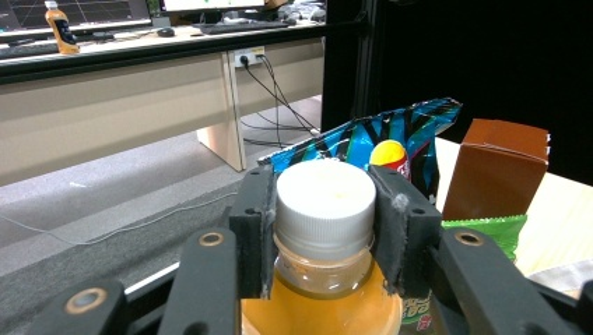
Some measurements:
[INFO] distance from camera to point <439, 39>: 45.5 in
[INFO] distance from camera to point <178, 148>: 82.3 in
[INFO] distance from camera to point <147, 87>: 50.6 in
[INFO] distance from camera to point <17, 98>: 40.9 in
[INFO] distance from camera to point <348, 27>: 48.0 in
